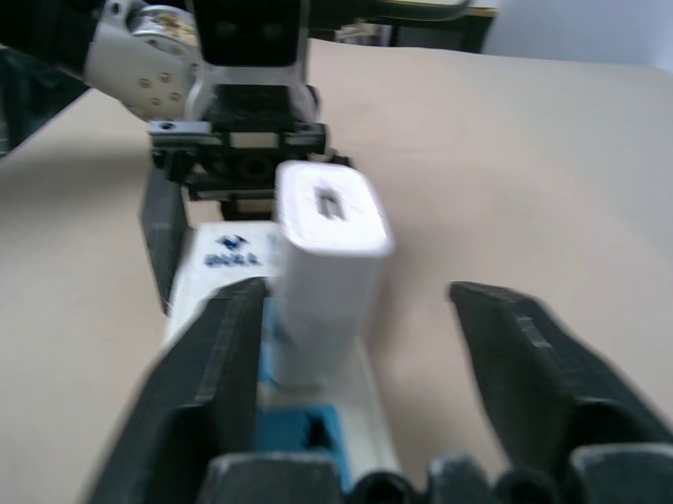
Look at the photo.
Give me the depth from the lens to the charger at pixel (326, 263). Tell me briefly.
3.7 inches or so.

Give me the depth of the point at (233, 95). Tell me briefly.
7.2 inches or so.

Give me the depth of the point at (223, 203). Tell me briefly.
7.5 inches or so.

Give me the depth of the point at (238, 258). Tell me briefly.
5.9 inches or so.

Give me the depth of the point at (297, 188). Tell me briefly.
4.4 inches or so.

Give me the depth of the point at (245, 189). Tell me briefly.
7.3 inches or so.

